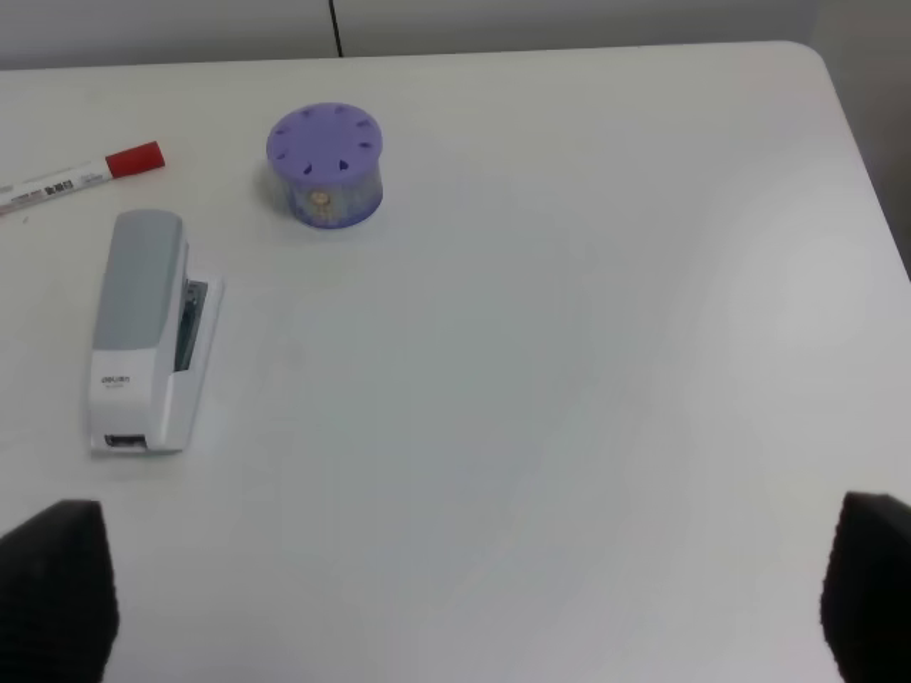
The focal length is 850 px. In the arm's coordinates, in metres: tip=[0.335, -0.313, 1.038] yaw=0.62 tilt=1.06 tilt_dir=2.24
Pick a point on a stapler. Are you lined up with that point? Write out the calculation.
Stapler: at (157, 309)
Where the gripper would land, going straight down: below the picture
Gap right in the picture ≈ -0.182 m
Gap up in the picture ≈ 0.256 m
Picture right, in the arm's axes = (cos(yaw), sin(yaw)) = (cos(0.62), sin(0.62)) = (0.814, 0.581)
Picture up, in the arm's axes = (-sin(yaw), cos(yaw)) = (-0.581, 0.814)
Move = gap right × picture right + gap up × picture up = -0.182 × (0.814, 0.581) + 0.256 × (-0.581, 0.814) = (-0.297, 0.103) m
Goal = tip + move = (0.335, -0.313) + (-0.297, 0.103) = (0.038, -0.210) m
Length of the move = √((-0.297)² + 0.103²) = 0.314 m
Lined up (within 0.02 m)? 0.314 ≥ 0.02, so no
